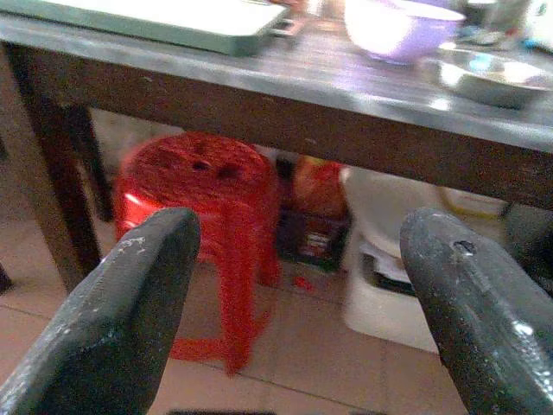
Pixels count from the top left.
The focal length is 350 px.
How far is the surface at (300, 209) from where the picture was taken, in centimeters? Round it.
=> 103 cm.
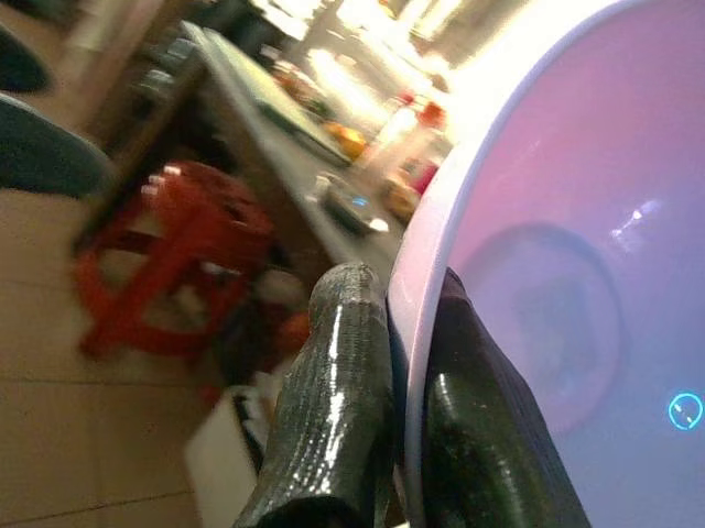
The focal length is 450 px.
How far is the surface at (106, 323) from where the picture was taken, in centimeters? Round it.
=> 105 cm.
